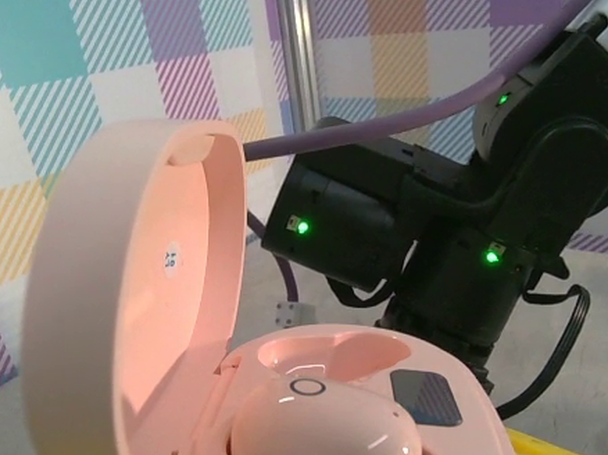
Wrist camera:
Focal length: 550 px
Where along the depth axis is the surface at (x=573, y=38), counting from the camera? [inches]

7.7 inches or so.

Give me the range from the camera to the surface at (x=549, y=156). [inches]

That's 7.7 inches.

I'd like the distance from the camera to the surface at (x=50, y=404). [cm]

Close to 5.0 centimeters.

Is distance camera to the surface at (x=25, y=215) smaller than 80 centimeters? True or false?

True

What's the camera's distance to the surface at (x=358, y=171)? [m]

The depth is 0.236 meters.

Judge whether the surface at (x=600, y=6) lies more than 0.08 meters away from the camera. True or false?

True

